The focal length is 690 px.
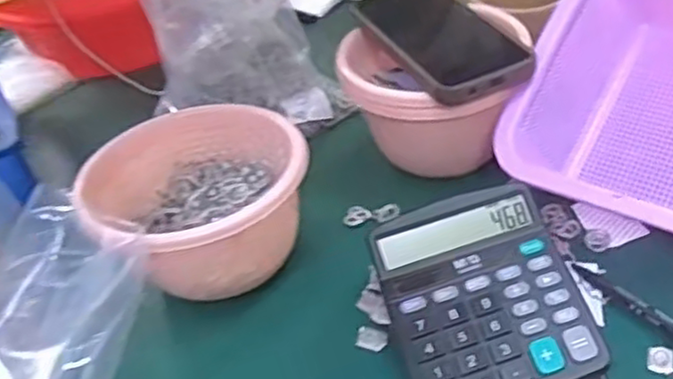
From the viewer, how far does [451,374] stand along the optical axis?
1.295 feet

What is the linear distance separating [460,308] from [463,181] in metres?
0.178

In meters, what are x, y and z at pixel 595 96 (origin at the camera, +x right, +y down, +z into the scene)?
(0.210, -0.075, 0.536)

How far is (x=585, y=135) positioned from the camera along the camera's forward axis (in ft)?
1.750

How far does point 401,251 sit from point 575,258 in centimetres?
12.6

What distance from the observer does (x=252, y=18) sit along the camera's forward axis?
55.8 centimetres

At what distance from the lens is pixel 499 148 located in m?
0.475

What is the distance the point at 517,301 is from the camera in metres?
0.414

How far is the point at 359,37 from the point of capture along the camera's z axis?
1.927 ft

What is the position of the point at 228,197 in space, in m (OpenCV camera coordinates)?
(-0.074, 0.007, 0.529)

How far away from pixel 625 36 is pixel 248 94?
318 mm

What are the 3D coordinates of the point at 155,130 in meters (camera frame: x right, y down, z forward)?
(-0.125, -0.041, 0.540)

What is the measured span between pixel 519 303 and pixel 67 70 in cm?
56.7

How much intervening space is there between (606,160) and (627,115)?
0.141ft

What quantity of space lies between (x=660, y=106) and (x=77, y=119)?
57.4 centimetres

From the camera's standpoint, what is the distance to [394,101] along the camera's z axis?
0.513 meters

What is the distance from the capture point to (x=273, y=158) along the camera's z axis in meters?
0.535

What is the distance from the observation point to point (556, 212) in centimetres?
50.8
